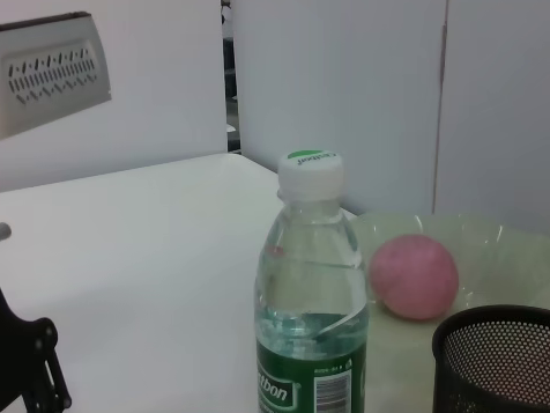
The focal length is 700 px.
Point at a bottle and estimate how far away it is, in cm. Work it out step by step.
Location: (310, 282)
Edge pixels: (255, 316), (368, 316)
Span in pixels = 368 - 255 = 113 px
True span ≈ 5.7 cm
Distance = focal length * true span / span in pixels = 700 * 5.7 / 113 = 35.3 cm
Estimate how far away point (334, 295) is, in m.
0.34
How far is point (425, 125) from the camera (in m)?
0.63
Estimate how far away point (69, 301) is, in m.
0.58
